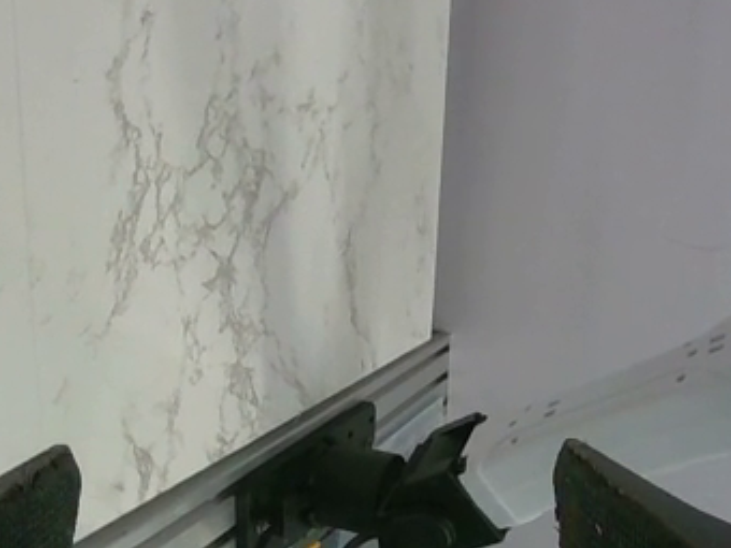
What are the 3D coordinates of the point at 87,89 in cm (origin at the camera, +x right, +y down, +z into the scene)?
(-12.6, -8.3, 38.2)

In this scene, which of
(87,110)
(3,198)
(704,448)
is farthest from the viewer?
(704,448)

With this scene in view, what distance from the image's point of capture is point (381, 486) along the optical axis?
572 millimetres

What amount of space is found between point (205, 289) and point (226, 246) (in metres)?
0.032

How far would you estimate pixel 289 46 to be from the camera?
1.771 ft

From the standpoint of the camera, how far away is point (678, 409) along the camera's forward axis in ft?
1.445

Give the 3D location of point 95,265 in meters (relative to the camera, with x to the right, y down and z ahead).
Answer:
(-0.129, -0.004, 0.397)

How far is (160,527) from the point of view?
0.458m

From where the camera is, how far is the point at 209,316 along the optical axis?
0.487 metres

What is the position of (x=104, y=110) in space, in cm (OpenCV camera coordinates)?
(-12.2, -7.6, 39.4)

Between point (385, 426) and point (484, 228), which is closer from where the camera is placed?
point (385, 426)

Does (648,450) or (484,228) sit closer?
(648,450)

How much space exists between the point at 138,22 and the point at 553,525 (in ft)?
2.205

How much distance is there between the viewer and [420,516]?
535 millimetres

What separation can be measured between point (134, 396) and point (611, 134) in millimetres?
533

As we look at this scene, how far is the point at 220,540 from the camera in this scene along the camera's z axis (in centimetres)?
51.7

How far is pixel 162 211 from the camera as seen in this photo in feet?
1.438

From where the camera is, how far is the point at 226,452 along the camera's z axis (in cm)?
51.8

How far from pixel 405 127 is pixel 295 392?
258 millimetres

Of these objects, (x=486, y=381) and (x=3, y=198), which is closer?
(x=3, y=198)

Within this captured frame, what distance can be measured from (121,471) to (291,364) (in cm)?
17.9

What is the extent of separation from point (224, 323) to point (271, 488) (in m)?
0.128

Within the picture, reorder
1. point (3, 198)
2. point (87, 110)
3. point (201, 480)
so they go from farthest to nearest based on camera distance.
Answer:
point (201, 480), point (87, 110), point (3, 198)
